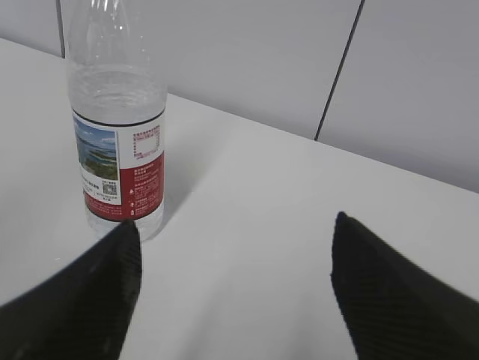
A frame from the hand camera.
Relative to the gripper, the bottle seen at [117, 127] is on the left.
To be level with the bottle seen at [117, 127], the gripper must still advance 0.131 m.
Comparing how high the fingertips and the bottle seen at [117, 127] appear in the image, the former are lower.
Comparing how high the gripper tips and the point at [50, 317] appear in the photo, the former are higher.
